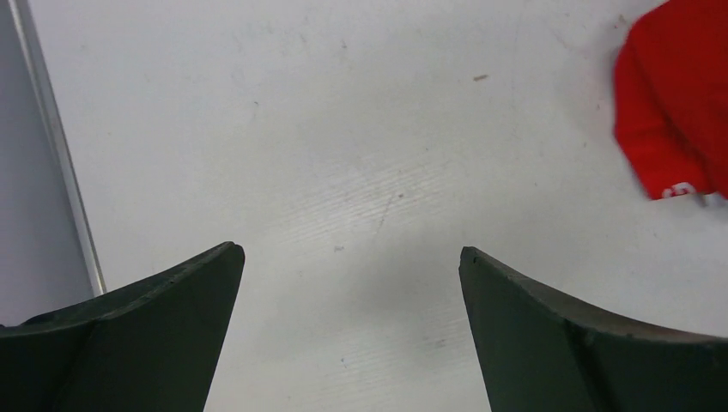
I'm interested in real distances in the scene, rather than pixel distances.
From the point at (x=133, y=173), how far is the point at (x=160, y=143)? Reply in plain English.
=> They're about 40 mm apart.
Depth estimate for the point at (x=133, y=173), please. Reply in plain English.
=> I'd estimate 354 mm.
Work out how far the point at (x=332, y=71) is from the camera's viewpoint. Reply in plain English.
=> Depth: 336 mm.
